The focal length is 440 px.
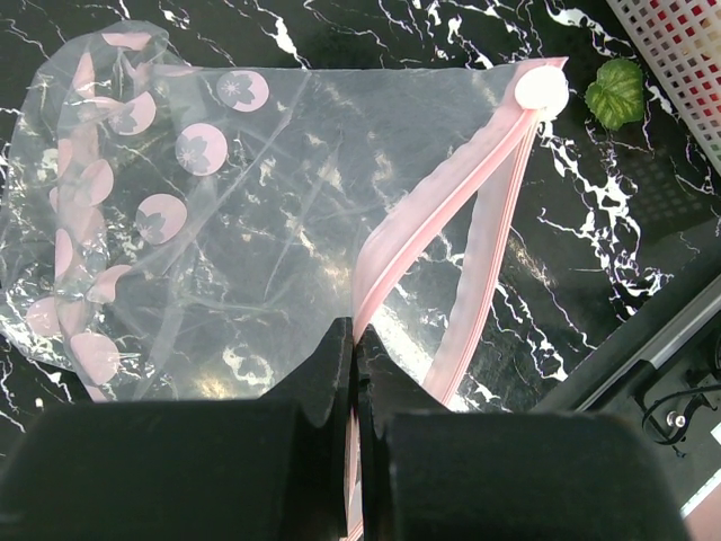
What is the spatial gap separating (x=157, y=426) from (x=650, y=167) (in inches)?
17.69

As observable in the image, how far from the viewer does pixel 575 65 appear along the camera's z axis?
1.207 feet

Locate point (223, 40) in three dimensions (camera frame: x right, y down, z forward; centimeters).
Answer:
(-10.4, -17.6, 32.7)

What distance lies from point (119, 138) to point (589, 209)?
37.7cm

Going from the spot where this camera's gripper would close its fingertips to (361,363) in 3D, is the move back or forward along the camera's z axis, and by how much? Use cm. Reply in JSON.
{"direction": "back", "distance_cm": 4.5}

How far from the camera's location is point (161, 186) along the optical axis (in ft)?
1.065

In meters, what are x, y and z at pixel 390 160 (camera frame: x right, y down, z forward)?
(0.022, -0.090, 0.349)

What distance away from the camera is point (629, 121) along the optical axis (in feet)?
1.202

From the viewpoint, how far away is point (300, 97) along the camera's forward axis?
0.339 m

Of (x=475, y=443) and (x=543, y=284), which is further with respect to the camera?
(x=543, y=284)

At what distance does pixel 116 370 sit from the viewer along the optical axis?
1.044 feet

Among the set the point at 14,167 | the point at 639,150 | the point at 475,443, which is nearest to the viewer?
the point at 475,443

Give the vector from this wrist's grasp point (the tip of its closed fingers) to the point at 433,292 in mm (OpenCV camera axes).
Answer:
(59, -5, 203)

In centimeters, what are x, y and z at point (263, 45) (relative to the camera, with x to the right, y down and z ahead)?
(-7.5, -17.4, 33.2)

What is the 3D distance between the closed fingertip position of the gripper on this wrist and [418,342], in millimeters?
210

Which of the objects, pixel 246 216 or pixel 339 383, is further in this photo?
pixel 246 216

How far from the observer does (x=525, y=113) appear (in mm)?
140

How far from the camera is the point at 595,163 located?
371mm

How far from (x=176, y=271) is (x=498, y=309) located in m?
0.255

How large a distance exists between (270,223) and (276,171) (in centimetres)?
4.0

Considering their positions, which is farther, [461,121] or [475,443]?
[461,121]

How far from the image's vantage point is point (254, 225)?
0.337 meters

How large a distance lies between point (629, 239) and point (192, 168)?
0.365 m

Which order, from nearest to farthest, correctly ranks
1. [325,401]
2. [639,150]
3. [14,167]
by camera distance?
[325,401]
[14,167]
[639,150]

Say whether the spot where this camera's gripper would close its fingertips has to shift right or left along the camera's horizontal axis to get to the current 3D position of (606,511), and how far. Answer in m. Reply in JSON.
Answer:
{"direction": "right", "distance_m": 0.019}

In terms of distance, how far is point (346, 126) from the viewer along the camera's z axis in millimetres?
346

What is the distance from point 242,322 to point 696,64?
0.392 meters
